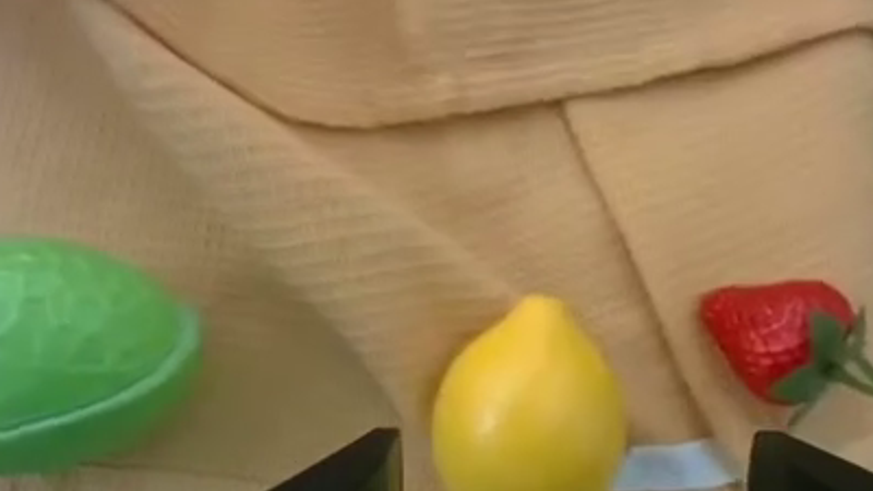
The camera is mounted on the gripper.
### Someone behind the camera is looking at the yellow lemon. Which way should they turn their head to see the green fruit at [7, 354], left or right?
Left.

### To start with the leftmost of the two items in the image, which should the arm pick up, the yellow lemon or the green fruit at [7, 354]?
The green fruit.

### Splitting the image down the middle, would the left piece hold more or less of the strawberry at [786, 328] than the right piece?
Less.

